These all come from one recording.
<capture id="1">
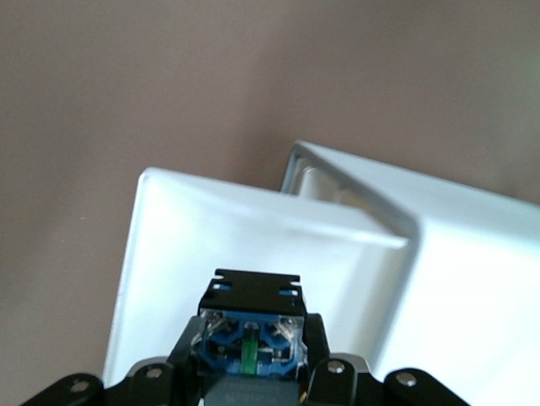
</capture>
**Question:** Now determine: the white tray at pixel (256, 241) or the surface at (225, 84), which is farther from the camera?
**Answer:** The surface at (225, 84)

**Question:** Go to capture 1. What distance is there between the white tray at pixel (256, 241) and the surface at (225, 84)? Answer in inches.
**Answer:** 9.7 inches

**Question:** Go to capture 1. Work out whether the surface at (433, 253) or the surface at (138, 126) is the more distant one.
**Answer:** The surface at (138, 126)

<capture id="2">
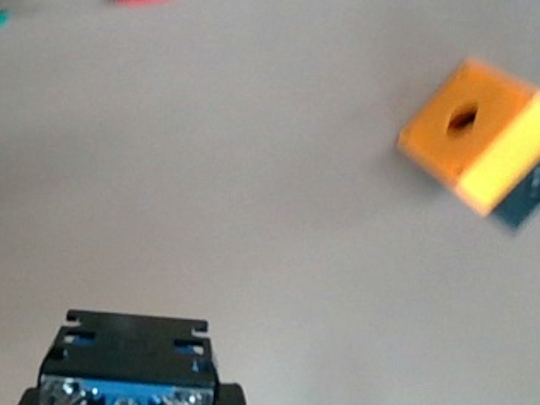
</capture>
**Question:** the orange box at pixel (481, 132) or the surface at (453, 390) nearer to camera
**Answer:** The orange box at pixel (481, 132)

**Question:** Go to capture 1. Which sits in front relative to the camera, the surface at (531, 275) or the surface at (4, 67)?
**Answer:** The surface at (531, 275)

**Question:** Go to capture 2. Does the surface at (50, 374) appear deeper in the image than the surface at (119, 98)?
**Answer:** No

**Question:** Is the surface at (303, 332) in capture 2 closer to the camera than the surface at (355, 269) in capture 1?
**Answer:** No

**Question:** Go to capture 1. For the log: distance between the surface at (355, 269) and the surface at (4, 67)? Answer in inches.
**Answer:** 15.2 inches

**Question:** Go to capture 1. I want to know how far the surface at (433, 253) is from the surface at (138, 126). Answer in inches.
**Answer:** 13.4 inches

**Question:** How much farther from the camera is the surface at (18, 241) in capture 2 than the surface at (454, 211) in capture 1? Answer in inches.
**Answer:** 6.2 inches

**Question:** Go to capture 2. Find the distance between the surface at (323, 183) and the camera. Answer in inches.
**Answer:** 18.9 inches

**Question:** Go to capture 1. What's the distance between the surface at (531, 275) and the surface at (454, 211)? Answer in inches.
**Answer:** 2.4 inches

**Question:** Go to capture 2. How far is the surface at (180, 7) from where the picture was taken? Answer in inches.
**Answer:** 15.3 inches

